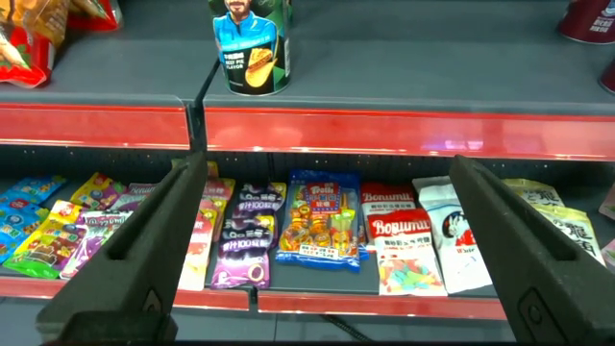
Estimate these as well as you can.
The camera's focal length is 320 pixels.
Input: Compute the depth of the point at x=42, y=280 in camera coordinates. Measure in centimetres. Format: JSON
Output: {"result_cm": 63.6}
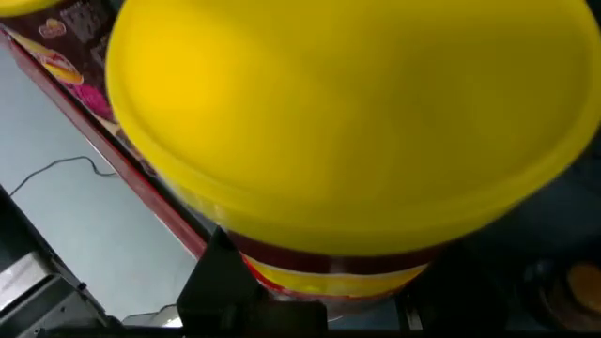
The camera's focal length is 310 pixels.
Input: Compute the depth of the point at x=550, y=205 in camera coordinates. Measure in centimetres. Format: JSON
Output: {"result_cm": 30.2}
